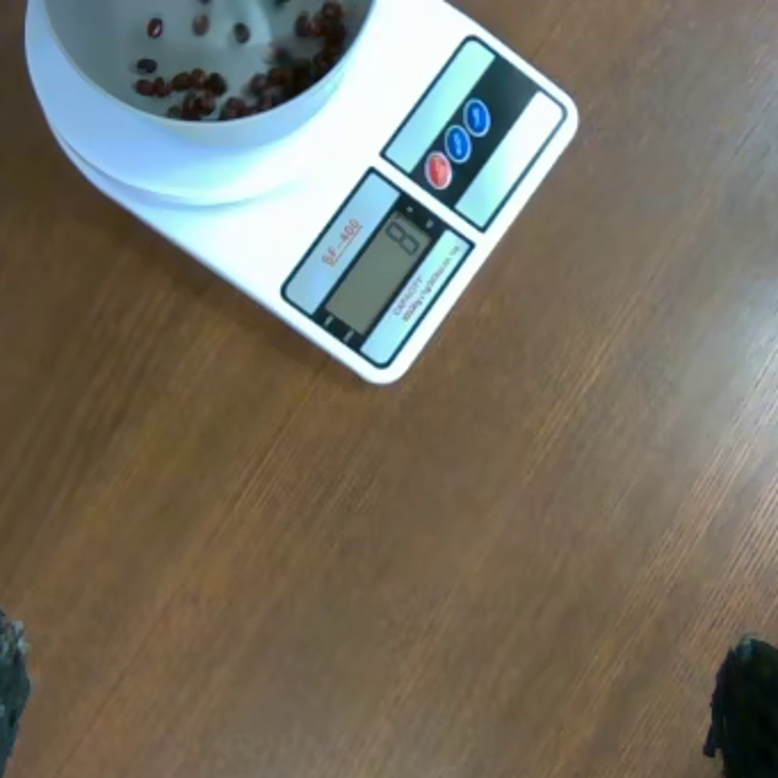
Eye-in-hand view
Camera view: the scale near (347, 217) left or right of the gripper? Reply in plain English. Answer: Aligning the TCP with the scale requires a shift to the left.
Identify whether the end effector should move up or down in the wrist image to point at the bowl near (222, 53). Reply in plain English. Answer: To aim directly at the bowl, the end effector must shift, in its own camera frame, up.
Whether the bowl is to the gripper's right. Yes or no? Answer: no
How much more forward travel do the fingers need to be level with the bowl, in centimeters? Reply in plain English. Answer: Only counting the approach direction, the bowl is forward of the fingertip plane by 26.1 cm.
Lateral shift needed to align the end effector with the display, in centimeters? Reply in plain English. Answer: For the fingers to line up with the display, the hand should shift 0.5 cm to the right.
